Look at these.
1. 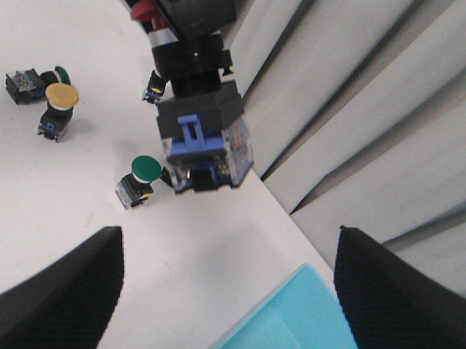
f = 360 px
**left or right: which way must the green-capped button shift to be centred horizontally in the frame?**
right

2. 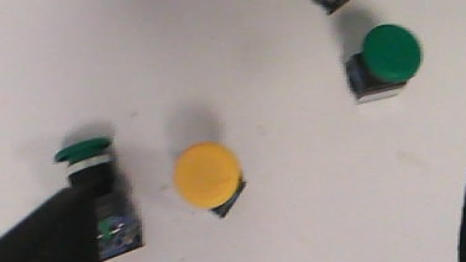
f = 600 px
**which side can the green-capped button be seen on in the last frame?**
right

